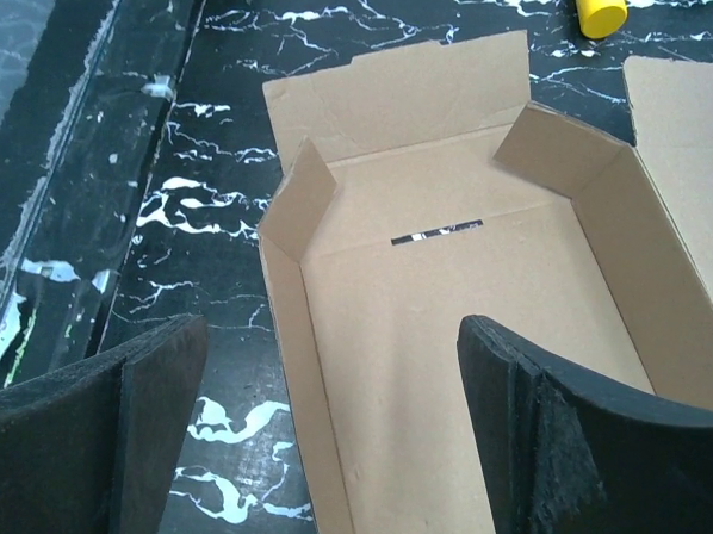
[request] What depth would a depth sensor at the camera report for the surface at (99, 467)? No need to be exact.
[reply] 8 centimetres
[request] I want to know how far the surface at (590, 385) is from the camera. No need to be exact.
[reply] 8 centimetres
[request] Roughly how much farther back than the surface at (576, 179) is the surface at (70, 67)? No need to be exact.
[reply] 8 centimetres
